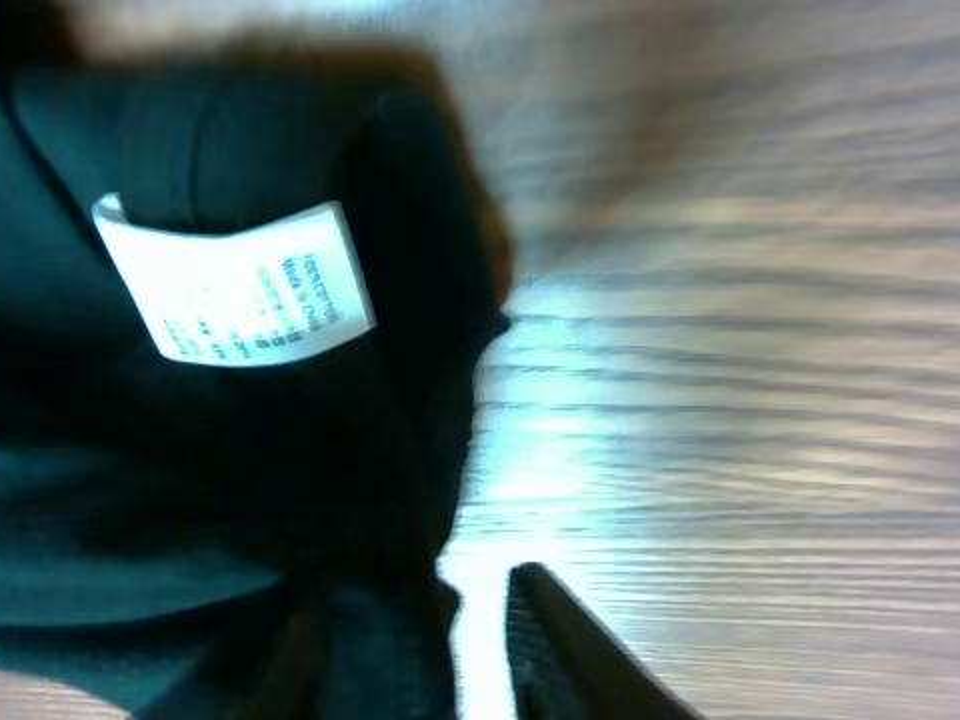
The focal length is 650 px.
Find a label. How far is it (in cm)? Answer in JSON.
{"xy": [251, 299], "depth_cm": 10.2}
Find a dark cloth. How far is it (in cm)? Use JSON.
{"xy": [83, 509], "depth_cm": 13.8}
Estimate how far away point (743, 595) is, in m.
0.160
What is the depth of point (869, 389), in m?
0.118
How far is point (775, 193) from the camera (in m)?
0.100
